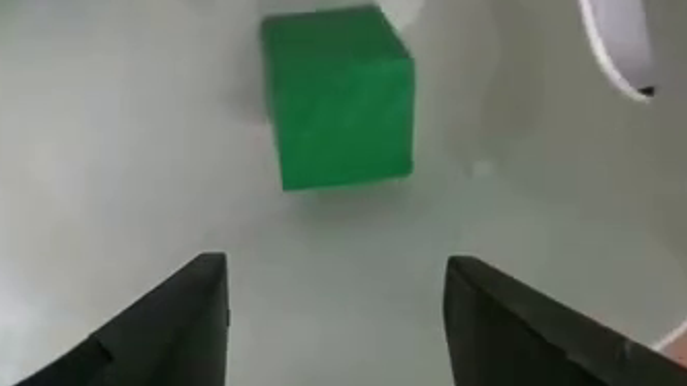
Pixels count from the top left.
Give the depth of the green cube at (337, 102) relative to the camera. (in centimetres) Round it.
It's 14 centimetres away.
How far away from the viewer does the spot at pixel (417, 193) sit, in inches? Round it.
I'd estimate 7 inches.
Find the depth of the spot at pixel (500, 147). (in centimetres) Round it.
Close to 18 centimetres.
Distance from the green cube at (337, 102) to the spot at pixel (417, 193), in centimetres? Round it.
Just about 5 centimetres.
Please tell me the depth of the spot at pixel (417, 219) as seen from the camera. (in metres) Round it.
It's roughly 0.17 metres from the lens.
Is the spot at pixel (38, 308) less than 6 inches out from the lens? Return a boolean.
False
